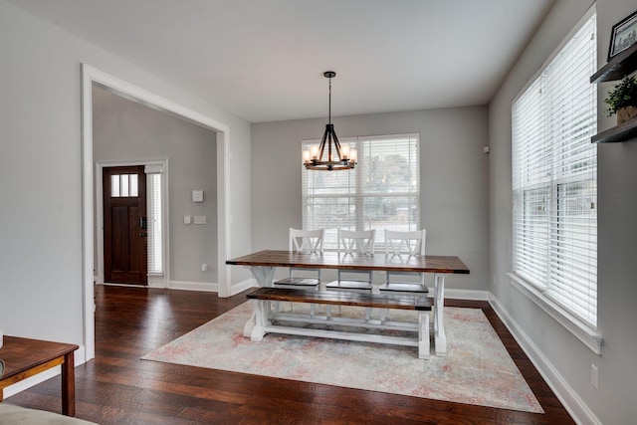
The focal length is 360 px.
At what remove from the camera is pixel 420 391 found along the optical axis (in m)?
2.38

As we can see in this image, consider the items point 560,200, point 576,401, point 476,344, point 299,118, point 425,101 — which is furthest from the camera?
point 299,118

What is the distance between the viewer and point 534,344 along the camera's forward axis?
9.32ft

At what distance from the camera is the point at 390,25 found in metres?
2.78

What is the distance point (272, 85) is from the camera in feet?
13.4

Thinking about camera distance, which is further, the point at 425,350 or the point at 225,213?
the point at 225,213

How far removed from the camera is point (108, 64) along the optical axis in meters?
3.25

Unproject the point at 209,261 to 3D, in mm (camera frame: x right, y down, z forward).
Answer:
(-1691, 757, 5520)

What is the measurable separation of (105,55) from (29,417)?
10.3 feet

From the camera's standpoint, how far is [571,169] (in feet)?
7.58

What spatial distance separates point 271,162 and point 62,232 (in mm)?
3374

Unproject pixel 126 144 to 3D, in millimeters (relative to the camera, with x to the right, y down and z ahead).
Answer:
(-3157, -1115, 5859)

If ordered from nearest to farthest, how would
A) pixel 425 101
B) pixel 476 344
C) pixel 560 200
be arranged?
pixel 560 200 < pixel 476 344 < pixel 425 101

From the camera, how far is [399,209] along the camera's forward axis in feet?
17.0

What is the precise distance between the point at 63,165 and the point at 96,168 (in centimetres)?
372

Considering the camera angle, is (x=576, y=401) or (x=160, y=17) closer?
(x=576, y=401)

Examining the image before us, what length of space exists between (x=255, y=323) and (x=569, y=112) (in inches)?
120

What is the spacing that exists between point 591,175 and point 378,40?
1909 millimetres

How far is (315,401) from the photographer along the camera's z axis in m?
2.28

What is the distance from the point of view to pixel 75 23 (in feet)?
8.98

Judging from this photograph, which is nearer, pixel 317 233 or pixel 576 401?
pixel 576 401

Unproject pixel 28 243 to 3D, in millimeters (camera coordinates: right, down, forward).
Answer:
(-2081, 221, 2551)

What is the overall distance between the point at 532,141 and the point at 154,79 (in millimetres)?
3762
